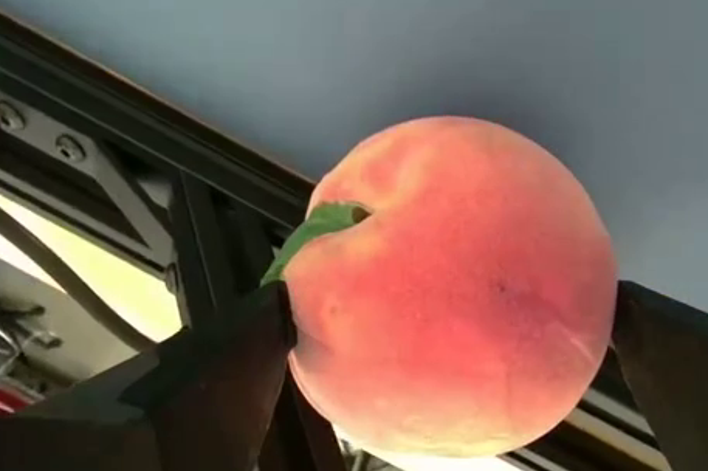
Teleop check: in the wrist view, should I jog up or down to line up with the peach seen at (453, 290), and how far? 0.01 m up
